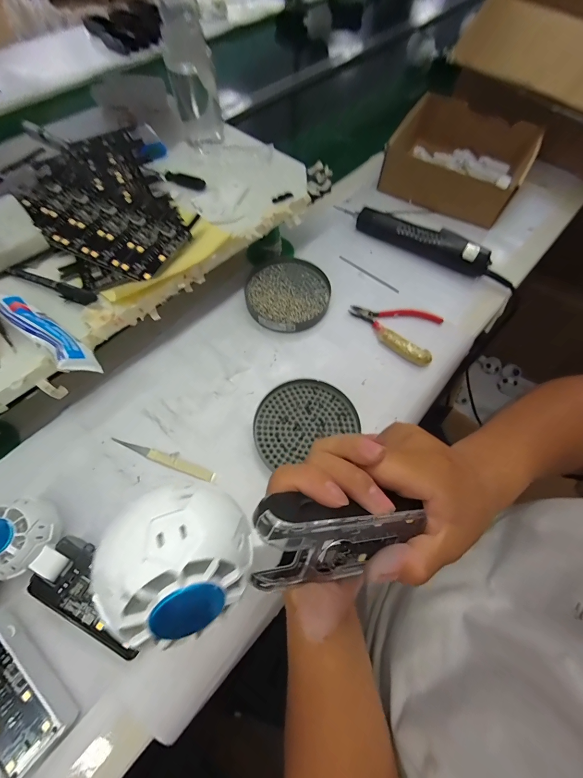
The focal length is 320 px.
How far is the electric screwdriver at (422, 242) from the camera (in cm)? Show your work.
Edges: (358, 213), (489, 265)
Physical span across the line of sight ≈ 21.0 cm
Apparent span = √((489 - 358)² + (265 - 213)²) = 141 px
Distance = focal length · physical span / apparent span = 320 · 21.0 / 141 = 47.7 cm
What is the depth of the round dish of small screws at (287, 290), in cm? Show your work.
Edges: (244, 293), (331, 293)
Physical span across the line of sight ≈ 11.7 cm
Apparent span = 331 - 244 = 87 px
Distance = focal length · physical span / apparent span = 320 · 11.7 / 87 = 43.0 cm
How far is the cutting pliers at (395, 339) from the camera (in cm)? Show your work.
Edges: (349, 307), (430, 362)
Physical span across the line of sight ≈ 12.5 cm
Apparent span = √((430 - 349)² + (362 - 307)²) = 98 px
Distance = focal length · physical span / apparent span = 320 · 12.5 / 98 = 40.8 cm
